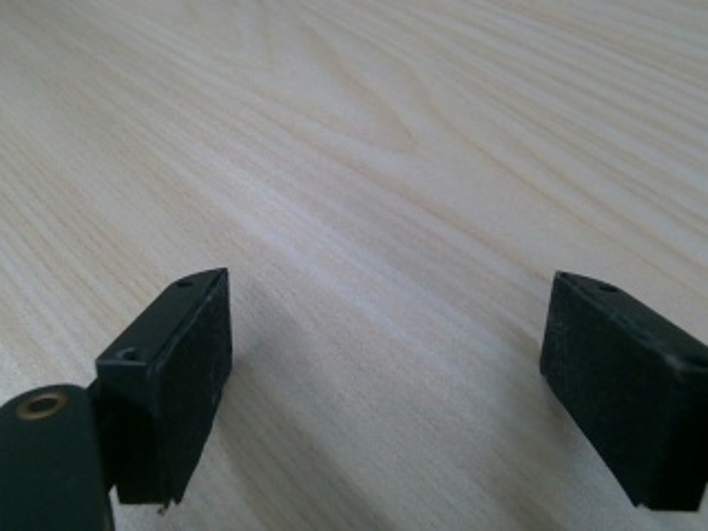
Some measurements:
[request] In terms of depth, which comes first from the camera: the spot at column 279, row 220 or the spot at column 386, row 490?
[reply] The nearer to the camera, of the spot at column 279, row 220 and the spot at column 386, row 490, is the spot at column 386, row 490.
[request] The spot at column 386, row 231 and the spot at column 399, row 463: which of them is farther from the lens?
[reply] Of the spot at column 386, row 231 and the spot at column 399, row 463, the camera is farther from the spot at column 386, row 231.
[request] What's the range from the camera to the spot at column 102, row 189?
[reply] From the look of it, the spot at column 102, row 189 is 5.1 in from the camera.
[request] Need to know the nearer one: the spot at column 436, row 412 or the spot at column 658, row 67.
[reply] In the comparison between the spot at column 436, row 412 and the spot at column 658, row 67, the closer to the camera is the spot at column 436, row 412.
